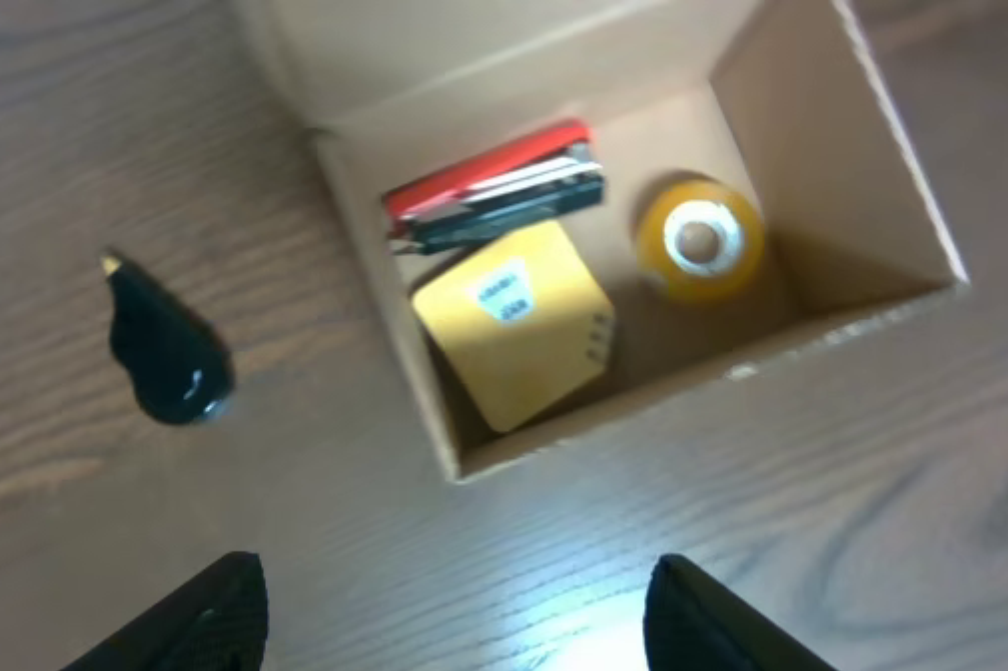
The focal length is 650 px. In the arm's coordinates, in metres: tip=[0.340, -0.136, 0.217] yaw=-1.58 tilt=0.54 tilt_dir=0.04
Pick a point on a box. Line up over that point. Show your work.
Box: at (721, 88)
Going straight down, the gripper lands at: (456, 490)
Offset right in the picture ≈ 0.127 m
Offset up in the picture ≈ 0.187 m
Picture right, in the arm's axes = (cos(yaw), sin(yaw)) = (cos(-1.58), sin(-1.58)) = (-0.009, -1.000)
Picture up, in the arm's axes = (-sin(yaw), cos(yaw)) = (1.000, -0.009)
Move = offset right × picture right + offset up × picture up = 0.127 × (-0.009, -1.000) + 0.187 × (1.000, -0.009) = (0.186, -0.129) m
New position = tip + move = (0.340, -0.136) + (0.186, -0.129) = (0.526, -0.265) m
Length of the move = √(0.186² + (-0.129)²) = 0.226 m
Lined up to begin with (within 0.02 m)? 0.226 ≥ 0.02, so no
